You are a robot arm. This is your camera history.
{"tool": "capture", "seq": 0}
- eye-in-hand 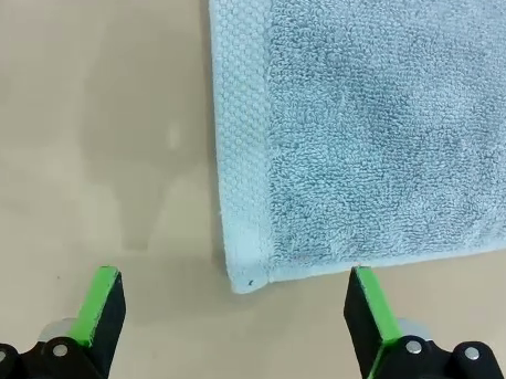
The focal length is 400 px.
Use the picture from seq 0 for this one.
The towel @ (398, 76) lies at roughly 135 millimetres from the camera.
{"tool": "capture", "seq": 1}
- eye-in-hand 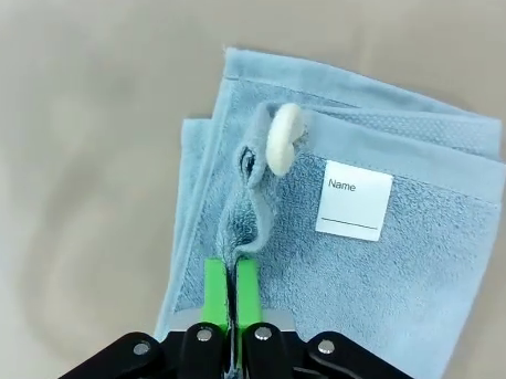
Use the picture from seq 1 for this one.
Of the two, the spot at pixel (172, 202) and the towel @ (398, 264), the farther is the spot at pixel (172, 202).
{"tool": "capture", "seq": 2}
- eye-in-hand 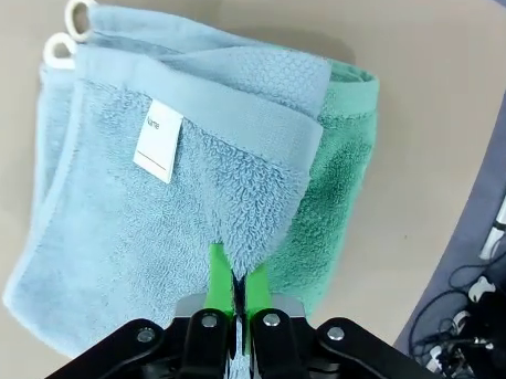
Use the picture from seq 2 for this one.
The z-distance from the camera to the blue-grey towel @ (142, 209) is 191 millimetres.
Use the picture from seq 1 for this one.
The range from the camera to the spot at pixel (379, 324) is 188 millimetres.
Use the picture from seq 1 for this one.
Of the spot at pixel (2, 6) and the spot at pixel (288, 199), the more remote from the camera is the spot at pixel (2, 6).
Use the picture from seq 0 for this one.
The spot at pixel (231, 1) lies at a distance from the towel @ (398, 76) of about 65 millimetres.
